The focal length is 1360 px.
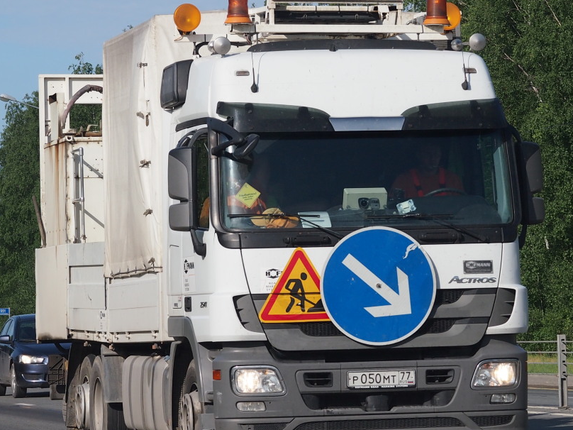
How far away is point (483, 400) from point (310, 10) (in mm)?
3653

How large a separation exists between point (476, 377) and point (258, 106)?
2.57m

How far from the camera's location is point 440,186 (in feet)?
32.8

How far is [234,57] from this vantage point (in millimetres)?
10282

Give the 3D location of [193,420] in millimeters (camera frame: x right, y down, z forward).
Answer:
(-721, 1587, 10491)

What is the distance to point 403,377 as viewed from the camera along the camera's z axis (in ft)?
32.1

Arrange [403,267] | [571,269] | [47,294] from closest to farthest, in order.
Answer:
[403,267], [47,294], [571,269]

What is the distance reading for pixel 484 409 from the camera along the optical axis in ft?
32.4

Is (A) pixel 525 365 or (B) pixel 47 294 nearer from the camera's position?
(A) pixel 525 365

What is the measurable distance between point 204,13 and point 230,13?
2.70ft

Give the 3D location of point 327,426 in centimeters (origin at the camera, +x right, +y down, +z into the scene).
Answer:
(30, 153, 976)

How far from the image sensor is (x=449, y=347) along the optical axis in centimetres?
993

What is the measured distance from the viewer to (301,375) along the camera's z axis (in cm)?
973

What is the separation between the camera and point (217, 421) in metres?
9.84

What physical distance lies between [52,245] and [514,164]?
23.5ft

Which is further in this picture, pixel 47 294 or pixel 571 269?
pixel 571 269

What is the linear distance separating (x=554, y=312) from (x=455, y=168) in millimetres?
38607

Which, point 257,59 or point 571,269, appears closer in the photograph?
point 257,59

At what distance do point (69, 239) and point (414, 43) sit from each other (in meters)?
5.52

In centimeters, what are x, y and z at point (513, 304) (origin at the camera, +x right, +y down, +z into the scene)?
(168, 66, 1001)

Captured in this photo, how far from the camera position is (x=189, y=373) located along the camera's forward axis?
1053 centimetres

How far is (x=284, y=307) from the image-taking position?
9.68 m

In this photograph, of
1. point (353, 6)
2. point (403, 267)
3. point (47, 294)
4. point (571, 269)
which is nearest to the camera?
point (403, 267)
